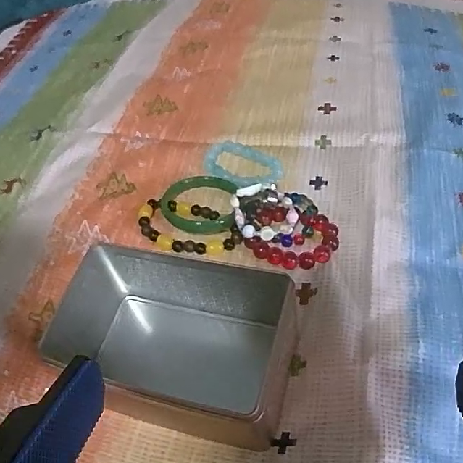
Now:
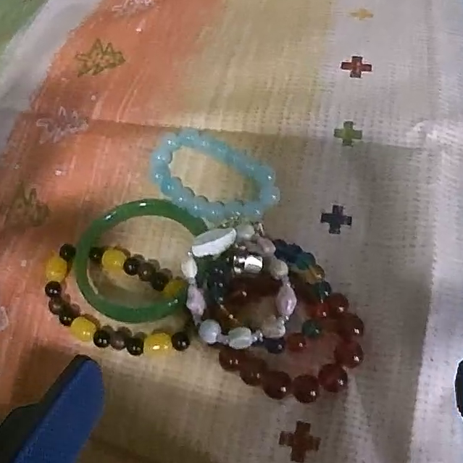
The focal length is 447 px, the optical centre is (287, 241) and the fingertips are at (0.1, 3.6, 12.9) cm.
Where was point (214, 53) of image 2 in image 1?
[239, 105]
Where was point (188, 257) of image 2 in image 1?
[234, 197]
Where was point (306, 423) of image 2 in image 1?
[308, 282]
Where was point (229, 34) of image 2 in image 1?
[247, 94]
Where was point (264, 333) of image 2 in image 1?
[280, 231]
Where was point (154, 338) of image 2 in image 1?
[212, 244]
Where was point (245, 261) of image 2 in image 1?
[266, 199]
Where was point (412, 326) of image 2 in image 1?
[366, 231]
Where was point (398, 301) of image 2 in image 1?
[357, 219]
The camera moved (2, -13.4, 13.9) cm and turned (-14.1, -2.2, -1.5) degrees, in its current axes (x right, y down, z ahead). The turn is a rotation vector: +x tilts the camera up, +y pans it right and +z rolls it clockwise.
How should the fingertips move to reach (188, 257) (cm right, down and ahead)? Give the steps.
Match in image 1: (234, 197)
Lens distortion: small
With the camera's turn undone = (234, 197) rotated by (14.1, 2.2, 1.5) degrees = (252, 80)
Shift in y = 80 - 257 = -177 px
Pixels from centre = 80 - 241 = -161 px
Depth = (focal length · move down - pixels from centre · move ahead) / shift = (447 · (-13.4) - (-161) · 13.9) / (-177) = (-5989.8 - (-2237.9)) / (-177) = -3751.9 / (-177) = 21.2 cm
Right of the camera = (x - centre x) · depth / focal length = (188 - 287) · 21.2 / 447 = -4.7 cm
Down from the camera = (y - centre y) · depth / focal length = (257 - 241) · 21.2 / 447 = 0.8 cm
From the fingertips = (right, down, depth) - fingertips = (-4.7, 0.8, 21.2) - (0.1, 3.6, 12.9) = (-4.8, -2.8, 8.3) cm
Between the fingers? no
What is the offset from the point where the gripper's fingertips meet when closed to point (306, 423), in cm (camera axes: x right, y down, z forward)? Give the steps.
Match in image 1: (308, 282)
Lens distortion: large, but it has little effect on this depth
With the camera's turn undone = (308, 282) rotated by (14.1, 2.2, 1.5) degrees = (326, 172)
Shift in y = 172 - 423 = -251 px
Pixels from centre = 172 - 241 = -69 px
Depth = (focal length · move down - pixels from centre · move ahead) / shift = (447 · (-13.4) - (-69) · 13.9) / (-251) = (-5989.8 - (-959.1)) / (-251) = -5030.7 / (-251) = 20.0 cm
Right of the camera ≈ 0.9 cm
Down from the camera ≈ 8.7 cm
From the fingertips = (right, down, depth) - fingertips = (0.9, 8.7, 20.0) - (0.1, 3.6, 12.9) = (0.8, 5.1, 7.1) cm
Between the fingers? no
